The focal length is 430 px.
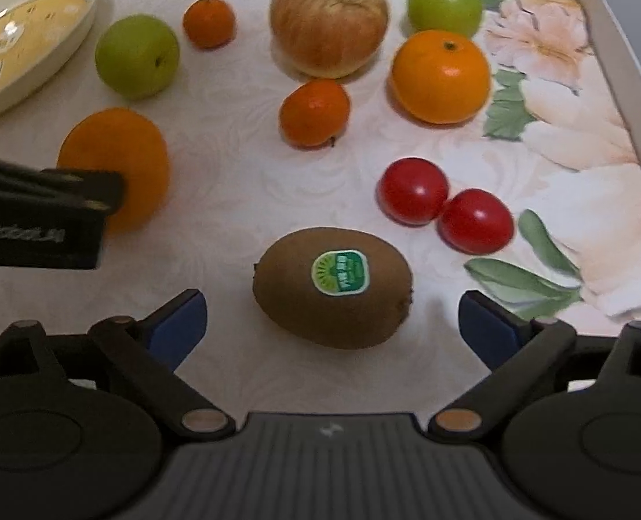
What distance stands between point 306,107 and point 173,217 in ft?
0.289

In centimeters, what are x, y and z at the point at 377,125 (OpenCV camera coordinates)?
(3.2, -7.5, 23.2)

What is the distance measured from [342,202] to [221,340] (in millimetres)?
90

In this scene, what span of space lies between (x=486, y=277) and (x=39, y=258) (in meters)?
0.185

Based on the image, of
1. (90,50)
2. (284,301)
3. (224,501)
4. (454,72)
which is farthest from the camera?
(90,50)

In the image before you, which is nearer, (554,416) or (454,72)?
(554,416)

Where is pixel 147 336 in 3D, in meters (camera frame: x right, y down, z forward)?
(-0.041, 0.019, 0.097)

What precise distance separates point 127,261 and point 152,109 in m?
0.102

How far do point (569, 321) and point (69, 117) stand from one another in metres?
0.320

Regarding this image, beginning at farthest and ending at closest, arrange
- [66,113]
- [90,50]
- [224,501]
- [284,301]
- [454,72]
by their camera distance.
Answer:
[90,50] → [66,113] → [454,72] → [284,301] → [224,501]

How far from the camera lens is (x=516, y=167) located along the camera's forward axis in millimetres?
218

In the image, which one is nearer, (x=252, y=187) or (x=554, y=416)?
(x=554, y=416)

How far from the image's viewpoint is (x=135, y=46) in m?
0.211

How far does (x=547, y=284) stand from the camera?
19.4 centimetres

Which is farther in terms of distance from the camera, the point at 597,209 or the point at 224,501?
the point at 597,209

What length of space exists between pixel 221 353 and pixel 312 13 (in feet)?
0.568

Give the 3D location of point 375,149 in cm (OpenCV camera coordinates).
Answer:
(3.0, -5.9, 22.5)

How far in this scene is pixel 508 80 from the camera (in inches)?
9.73

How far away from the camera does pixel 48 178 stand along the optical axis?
0.112 metres

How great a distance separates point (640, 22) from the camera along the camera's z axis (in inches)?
13.94

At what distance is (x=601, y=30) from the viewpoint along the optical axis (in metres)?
0.244

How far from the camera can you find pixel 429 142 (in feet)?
0.740

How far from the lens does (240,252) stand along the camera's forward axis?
206mm
